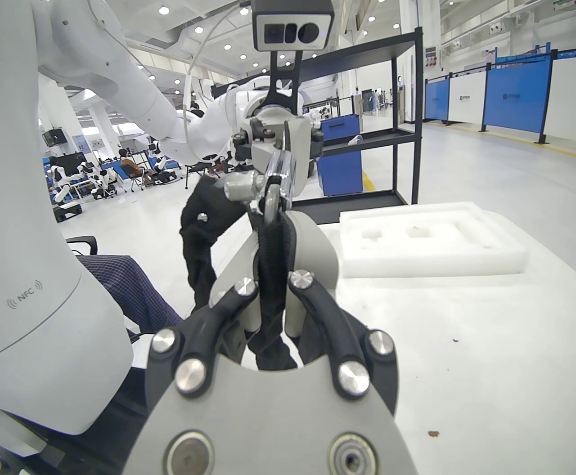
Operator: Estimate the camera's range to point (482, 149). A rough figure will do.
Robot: 2.7 m
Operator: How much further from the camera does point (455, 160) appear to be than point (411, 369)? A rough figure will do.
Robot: 2.2 m
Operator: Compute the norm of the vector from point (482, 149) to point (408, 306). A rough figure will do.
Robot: 3.7 m
